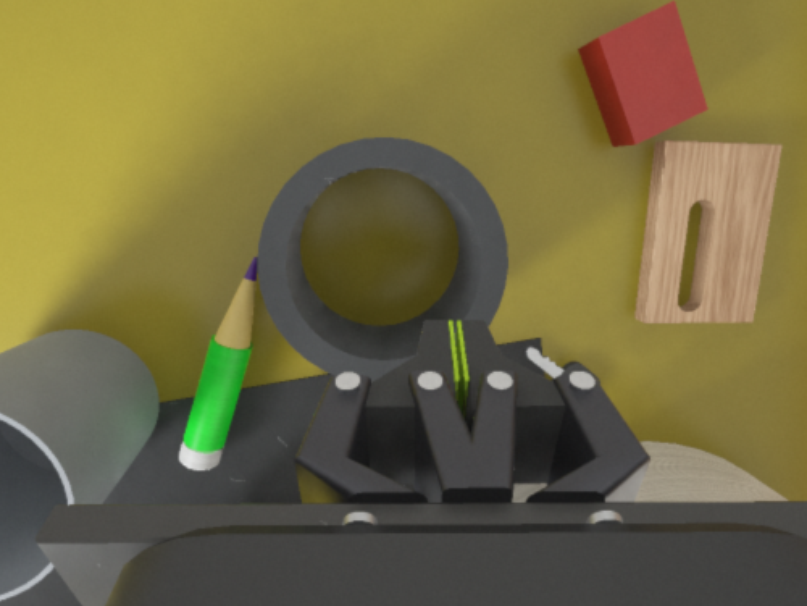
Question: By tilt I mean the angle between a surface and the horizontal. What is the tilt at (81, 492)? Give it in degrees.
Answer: 90

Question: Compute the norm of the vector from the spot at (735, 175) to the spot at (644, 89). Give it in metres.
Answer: 0.067

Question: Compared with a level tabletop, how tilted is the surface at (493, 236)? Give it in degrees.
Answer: 0

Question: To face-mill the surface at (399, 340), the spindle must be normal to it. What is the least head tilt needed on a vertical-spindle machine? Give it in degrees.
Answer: 90

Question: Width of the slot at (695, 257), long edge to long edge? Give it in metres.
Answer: 0.013

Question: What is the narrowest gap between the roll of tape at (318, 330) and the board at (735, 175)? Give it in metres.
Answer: 0.084

